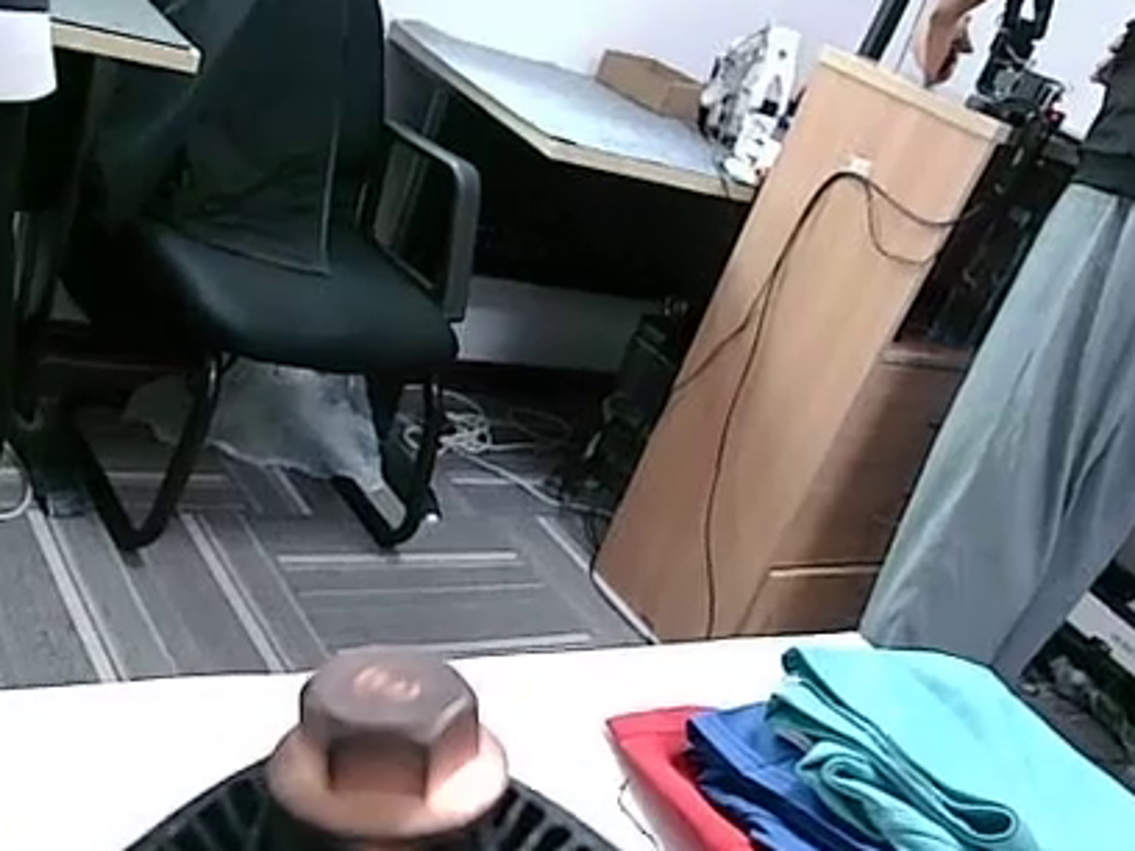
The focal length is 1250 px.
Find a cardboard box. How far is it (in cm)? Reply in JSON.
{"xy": [649, 82], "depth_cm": 216.2}
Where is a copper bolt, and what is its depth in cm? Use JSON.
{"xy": [390, 763], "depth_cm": 11.7}
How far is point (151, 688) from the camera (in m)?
0.520
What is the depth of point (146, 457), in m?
1.914
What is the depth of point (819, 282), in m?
1.703
